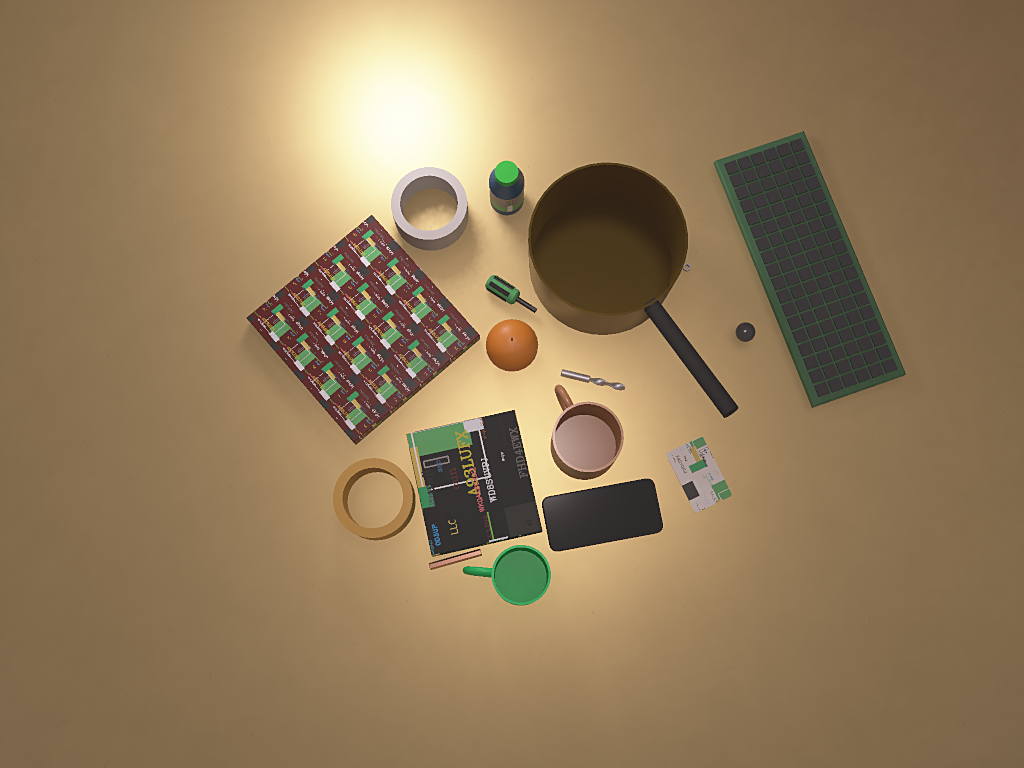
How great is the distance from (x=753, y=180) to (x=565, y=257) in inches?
10.80

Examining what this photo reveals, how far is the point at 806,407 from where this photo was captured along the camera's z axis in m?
1.58

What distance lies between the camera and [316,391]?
155.5 cm

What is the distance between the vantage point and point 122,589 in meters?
1.53

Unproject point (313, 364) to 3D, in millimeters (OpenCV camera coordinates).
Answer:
(-258, -25, 1562)

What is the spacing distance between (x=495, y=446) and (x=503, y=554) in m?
0.14

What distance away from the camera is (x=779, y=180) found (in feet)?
5.31

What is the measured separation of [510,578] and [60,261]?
0.74m

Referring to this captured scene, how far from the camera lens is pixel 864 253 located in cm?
161.7

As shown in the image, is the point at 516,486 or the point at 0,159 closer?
the point at 516,486

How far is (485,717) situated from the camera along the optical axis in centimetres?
150.2

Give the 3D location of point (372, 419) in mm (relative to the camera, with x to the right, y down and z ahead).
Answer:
(-180, 46, 1548)

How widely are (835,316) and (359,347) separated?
2.056ft

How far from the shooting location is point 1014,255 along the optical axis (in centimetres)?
161.6

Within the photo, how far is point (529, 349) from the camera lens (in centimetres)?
153.6
